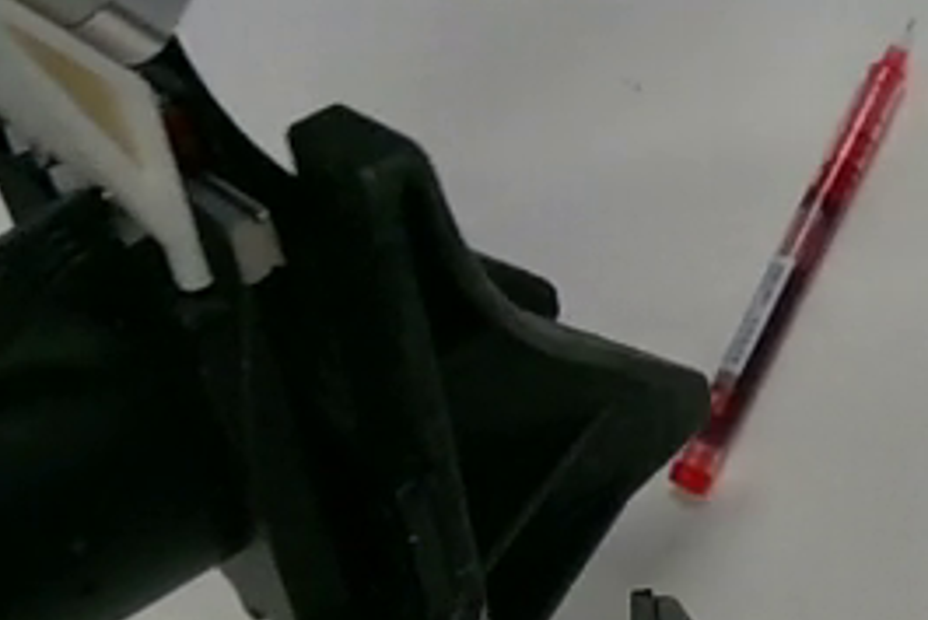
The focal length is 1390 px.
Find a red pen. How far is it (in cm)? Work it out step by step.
Position in the image: (751, 355)
Endpoints: (684, 492), (909, 32)
Size in the image = √((909 − 684)² + (492 − 32)²) = 512 px
Real size ≈ 12.3 cm
Distance = focal length × real size ÷ size in the image = 1390 × 12.3 ÷ 512 = 33.4 cm
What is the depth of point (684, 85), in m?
0.355
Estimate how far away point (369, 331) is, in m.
0.194
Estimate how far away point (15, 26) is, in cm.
15.8
